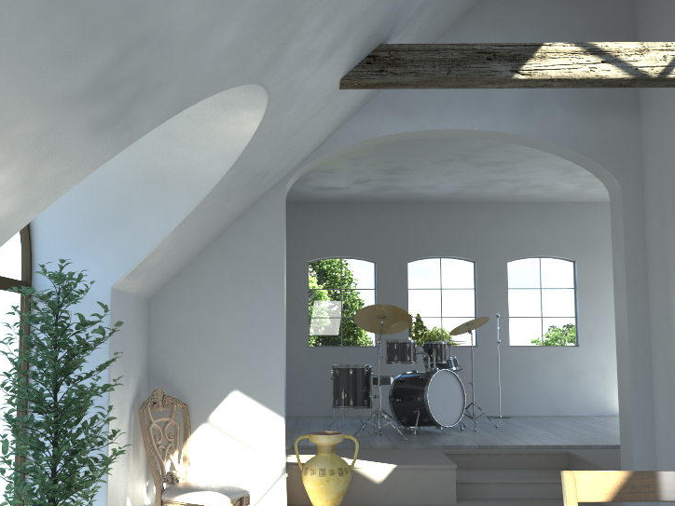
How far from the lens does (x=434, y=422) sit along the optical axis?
8.88 metres

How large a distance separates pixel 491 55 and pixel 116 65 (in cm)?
308

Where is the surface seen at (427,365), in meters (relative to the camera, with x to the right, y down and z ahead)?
(1.06, 1.33, 9.79)

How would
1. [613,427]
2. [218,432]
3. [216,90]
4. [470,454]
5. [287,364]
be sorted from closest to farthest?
[216,90], [218,432], [470,454], [613,427], [287,364]

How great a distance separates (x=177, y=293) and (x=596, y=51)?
133 inches

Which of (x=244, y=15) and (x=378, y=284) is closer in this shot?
(x=244, y=15)

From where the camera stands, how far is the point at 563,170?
31.3 ft

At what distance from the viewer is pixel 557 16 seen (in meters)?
6.54

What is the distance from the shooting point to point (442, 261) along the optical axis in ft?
38.1

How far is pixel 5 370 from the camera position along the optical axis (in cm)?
468

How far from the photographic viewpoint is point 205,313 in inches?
245

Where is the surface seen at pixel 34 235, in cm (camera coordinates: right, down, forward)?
(-187, -11, 502)

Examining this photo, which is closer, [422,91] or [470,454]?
[422,91]

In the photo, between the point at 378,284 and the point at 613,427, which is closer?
the point at 613,427

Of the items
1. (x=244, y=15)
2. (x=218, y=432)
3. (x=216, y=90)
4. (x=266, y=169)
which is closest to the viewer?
(x=244, y=15)

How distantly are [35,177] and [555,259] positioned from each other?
967cm

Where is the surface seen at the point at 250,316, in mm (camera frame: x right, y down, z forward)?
(-659, 479, 6220)

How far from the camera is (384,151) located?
855 centimetres

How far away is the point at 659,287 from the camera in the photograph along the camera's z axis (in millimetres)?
6111

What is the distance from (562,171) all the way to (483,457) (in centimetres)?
363

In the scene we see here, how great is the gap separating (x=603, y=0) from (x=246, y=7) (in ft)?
14.2

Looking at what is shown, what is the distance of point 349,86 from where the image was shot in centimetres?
528

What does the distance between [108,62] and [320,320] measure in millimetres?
8993
